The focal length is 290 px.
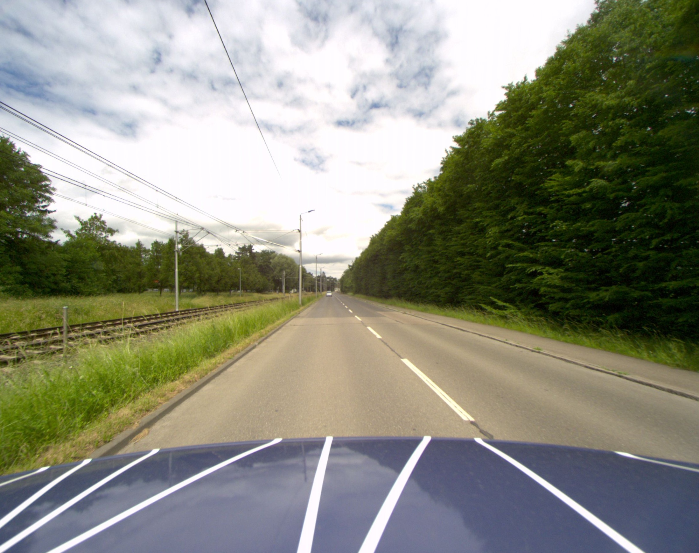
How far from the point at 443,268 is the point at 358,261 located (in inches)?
2225

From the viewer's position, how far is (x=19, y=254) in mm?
26842

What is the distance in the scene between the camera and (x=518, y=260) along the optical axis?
1479 centimetres

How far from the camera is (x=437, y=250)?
25.1 meters

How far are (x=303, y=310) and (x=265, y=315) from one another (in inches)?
415

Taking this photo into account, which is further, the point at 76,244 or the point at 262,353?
the point at 76,244

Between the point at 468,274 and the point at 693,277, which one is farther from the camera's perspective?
the point at 468,274

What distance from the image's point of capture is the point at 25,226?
82.3 ft

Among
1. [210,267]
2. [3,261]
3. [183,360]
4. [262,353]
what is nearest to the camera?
[183,360]

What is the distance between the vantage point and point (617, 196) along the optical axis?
9.53 metres

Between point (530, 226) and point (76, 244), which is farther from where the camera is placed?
point (76, 244)

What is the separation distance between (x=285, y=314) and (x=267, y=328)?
218 inches

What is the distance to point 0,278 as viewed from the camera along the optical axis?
2512cm

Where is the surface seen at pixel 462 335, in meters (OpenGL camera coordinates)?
(4.13, -2.21, -10.89)

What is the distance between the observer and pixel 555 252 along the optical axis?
43.3 ft

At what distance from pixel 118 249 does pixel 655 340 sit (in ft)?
196

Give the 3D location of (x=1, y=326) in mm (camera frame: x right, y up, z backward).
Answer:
(-16667, -2406, -12608)

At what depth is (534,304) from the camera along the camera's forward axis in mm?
14833

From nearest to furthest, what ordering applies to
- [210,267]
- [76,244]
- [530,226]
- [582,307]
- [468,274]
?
1. [582,307]
2. [530,226]
3. [468,274]
4. [76,244]
5. [210,267]

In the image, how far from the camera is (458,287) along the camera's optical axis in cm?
2206

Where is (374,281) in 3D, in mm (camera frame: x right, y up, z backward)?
(4912, -1122, -60621)

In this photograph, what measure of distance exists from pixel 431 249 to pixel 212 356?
21.8 m

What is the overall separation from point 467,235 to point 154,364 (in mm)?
19637
